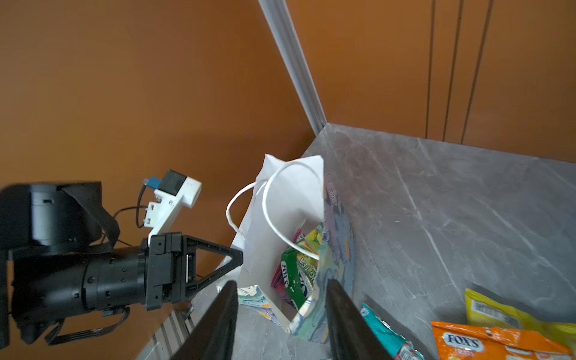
Q: Is the camera more than 100 cm away from point <414, 233>? Yes or no?
A: No.
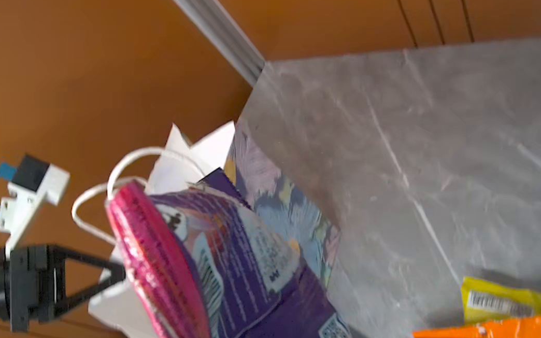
Q: Is the camera more than 100 cm away from point <416, 67>? Yes or no?
A: No.
